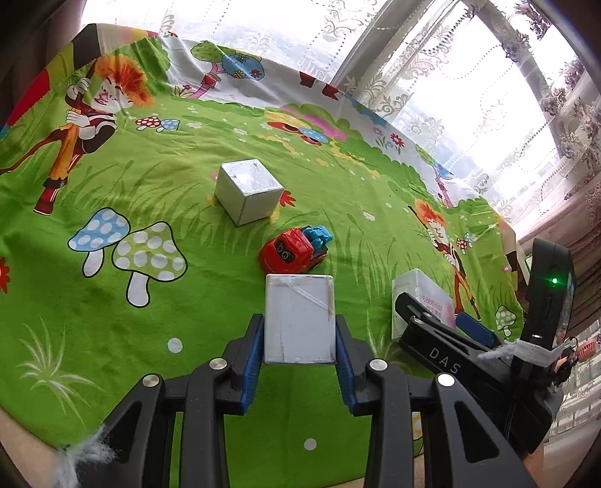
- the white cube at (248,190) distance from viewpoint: 16.7 cm
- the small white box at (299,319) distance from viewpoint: 10.6 cm
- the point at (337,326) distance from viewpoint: 10.8 cm
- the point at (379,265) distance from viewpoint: 24.5 cm
